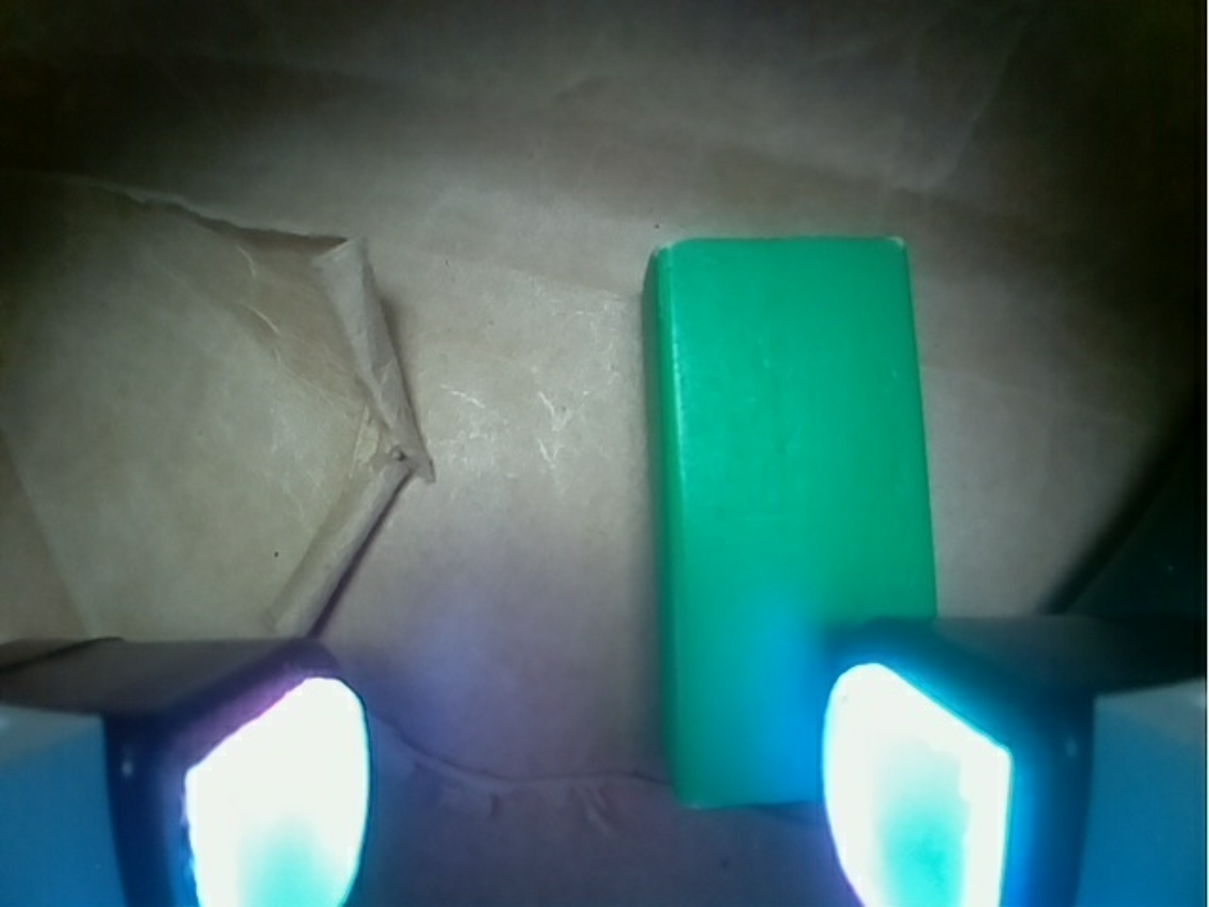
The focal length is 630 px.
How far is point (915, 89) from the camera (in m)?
0.077
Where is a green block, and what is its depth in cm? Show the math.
Location: (783, 359)
Edges: (778, 240), (806, 800)
Apparent size = √((806 - 778)² + (800 - 240)²) = 561 px
Physical size ≈ 5.8 cm
Depth = focal length × physical size / apparent size = 630 × 5.8 / 561 = 6.5 cm
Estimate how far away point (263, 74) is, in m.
0.076
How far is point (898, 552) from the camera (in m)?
0.063
